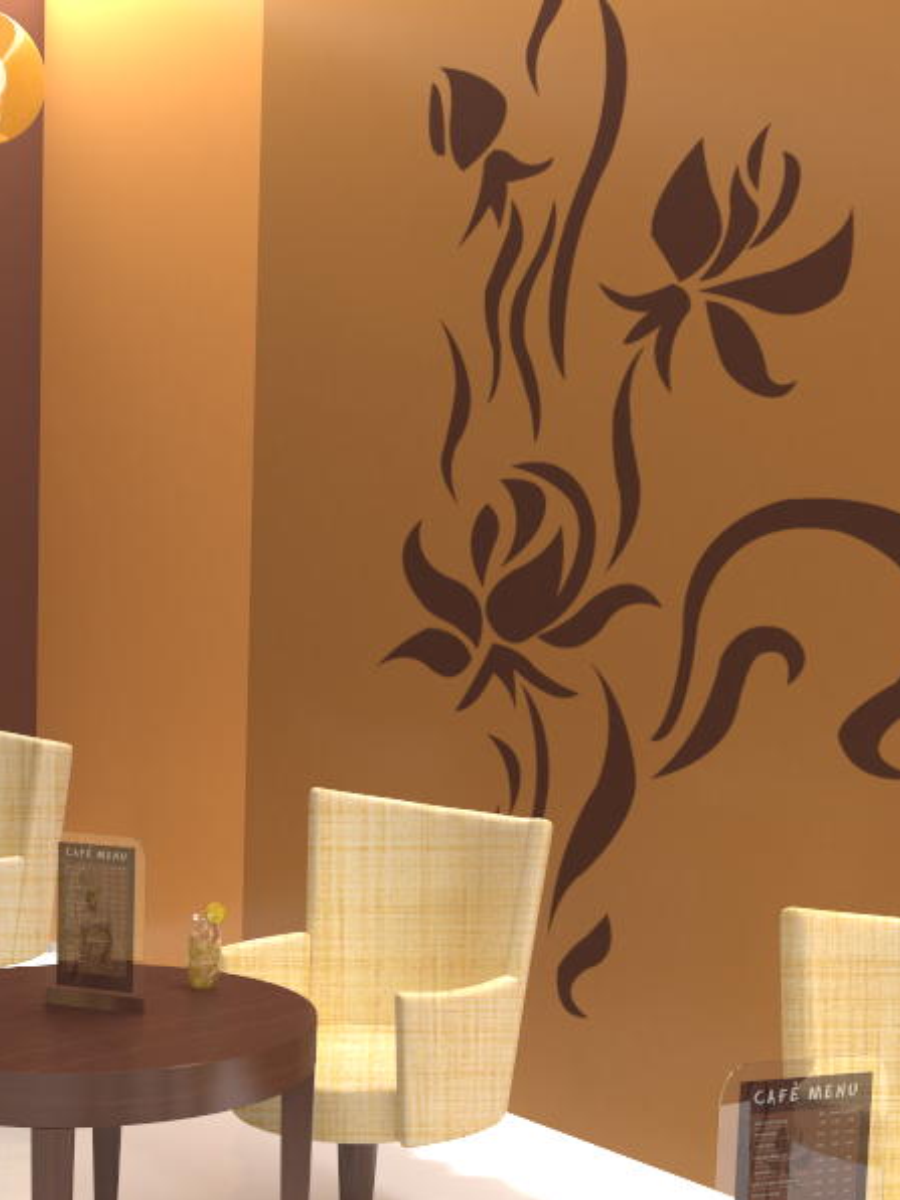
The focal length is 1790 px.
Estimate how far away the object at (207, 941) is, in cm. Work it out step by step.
Edges: (211, 902), (206, 989)
Real size ≈ 17.7 cm
Size in the image = √((211 - 206)² + (989 - 902)²) = 87 px
Distance from the camera = focal length × real size / size in the image = 1790 × 17.7 / 87 = 364.2 cm
